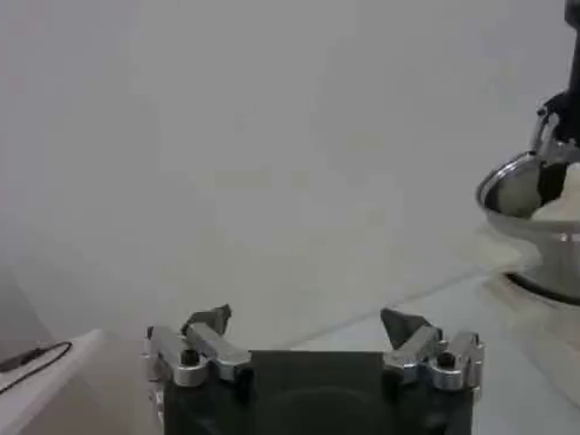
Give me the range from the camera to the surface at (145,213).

688 millimetres

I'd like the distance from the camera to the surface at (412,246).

684 millimetres

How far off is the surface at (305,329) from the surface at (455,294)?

276 millimetres

